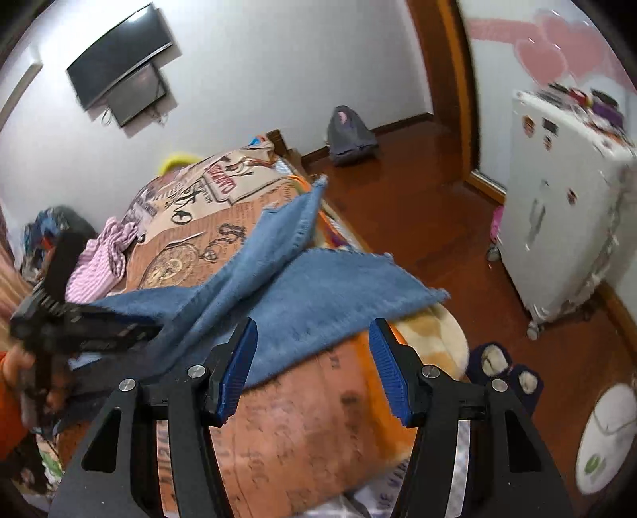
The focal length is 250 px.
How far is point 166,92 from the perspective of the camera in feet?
3.448

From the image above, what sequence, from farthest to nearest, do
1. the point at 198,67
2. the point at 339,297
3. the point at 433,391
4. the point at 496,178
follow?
the point at 198,67 → the point at 496,178 → the point at 339,297 → the point at 433,391

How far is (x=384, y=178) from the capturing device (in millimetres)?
1349

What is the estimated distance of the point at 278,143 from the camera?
40.16 inches

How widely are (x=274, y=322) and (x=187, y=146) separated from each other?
5.475 feet

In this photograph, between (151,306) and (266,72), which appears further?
(266,72)

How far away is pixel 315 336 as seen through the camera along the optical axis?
0.699 feet

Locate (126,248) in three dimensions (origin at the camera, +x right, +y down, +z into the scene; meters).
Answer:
(-0.494, -0.042, 0.515)

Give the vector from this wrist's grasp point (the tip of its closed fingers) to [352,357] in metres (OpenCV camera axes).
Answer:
(0.035, 0.045, 0.074)

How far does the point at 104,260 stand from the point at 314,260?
51.4cm

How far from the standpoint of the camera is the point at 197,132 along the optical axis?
4.460 feet

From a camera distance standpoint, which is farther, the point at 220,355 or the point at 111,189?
the point at 111,189

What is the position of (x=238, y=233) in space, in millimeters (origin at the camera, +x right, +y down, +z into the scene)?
(-135, -57, 431)

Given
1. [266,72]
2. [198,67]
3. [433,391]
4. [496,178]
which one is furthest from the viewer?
[266,72]

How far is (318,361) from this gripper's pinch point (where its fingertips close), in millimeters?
92

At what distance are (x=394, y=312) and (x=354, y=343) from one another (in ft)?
0.170

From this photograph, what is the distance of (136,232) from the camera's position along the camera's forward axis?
1.868ft

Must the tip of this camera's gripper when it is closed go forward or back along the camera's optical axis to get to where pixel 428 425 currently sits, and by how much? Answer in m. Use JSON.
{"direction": "back", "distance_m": 0.077}

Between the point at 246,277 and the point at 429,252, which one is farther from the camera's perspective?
the point at 429,252

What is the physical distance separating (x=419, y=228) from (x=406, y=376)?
1.057 meters

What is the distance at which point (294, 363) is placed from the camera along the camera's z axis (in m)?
0.209

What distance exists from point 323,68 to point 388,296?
179.9cm

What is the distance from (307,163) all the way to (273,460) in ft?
6.120

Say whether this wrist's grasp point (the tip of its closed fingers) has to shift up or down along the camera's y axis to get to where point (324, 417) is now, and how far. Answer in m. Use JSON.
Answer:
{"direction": "down", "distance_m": 0.085}

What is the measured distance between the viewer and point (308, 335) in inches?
8.50

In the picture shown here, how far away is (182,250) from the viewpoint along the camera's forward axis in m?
0.430

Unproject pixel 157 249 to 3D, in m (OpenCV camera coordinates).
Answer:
(-0.337, -0.034, 0.458)
